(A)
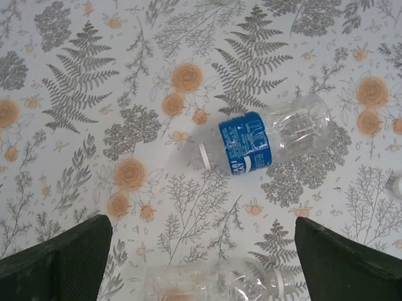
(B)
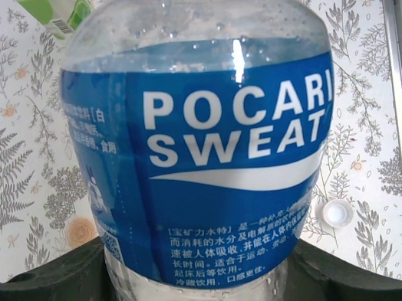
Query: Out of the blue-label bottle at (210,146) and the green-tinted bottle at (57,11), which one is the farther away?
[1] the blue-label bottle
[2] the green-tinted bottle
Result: [2]
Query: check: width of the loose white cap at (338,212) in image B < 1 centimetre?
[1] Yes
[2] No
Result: [2]
